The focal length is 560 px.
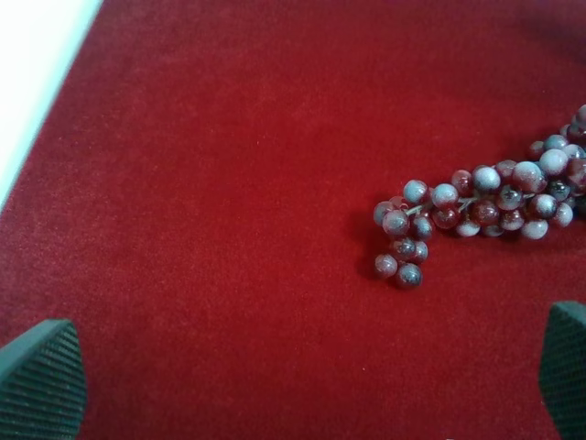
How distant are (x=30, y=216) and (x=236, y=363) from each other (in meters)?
0.197

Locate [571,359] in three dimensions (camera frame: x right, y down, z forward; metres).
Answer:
(0.053, 0.026, 0.108)

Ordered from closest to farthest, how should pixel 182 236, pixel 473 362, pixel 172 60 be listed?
1. pixel 473 362
2. pixel 182 236
3. pixel 172 60

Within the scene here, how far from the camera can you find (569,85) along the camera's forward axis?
51.4cm

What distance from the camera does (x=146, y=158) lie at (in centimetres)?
45.8

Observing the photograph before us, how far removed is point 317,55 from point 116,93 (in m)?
0.187

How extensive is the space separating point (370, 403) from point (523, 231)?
16.6 centimetres

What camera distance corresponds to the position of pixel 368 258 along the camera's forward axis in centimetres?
40.9

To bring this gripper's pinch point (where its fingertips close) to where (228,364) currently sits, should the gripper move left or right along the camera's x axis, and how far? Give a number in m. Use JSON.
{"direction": "left", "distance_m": 0.047}

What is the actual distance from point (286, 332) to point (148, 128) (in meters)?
0.218

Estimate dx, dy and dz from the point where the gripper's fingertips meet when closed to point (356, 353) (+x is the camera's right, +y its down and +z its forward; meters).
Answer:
(0.036, 0.059, 0.249)

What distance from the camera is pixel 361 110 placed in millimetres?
493

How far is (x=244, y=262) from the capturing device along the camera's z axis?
15.98 inches

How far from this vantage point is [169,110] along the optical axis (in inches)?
19.21

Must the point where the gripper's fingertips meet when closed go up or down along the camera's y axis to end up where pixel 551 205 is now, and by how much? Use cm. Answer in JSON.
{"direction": "up", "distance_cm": 3.8}

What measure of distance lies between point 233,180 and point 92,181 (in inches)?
4.36

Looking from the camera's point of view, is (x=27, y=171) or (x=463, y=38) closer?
(x=27, y=171)

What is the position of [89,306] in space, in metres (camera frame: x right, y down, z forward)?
(-0.141, 0.058, 0.384)

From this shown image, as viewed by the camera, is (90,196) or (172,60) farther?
(172,60)

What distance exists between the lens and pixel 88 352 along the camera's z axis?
14.42 inches

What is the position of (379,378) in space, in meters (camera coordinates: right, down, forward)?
(0.054, 0.101, 0.360)

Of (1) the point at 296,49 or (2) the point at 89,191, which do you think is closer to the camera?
(2) the point at 89,191

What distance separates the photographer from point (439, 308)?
1.274 feet

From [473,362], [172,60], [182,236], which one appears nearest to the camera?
[473,362]

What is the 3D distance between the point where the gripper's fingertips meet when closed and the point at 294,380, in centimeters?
24.9

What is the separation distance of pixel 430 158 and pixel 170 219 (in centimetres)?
21.7

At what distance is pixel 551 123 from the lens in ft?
1.600
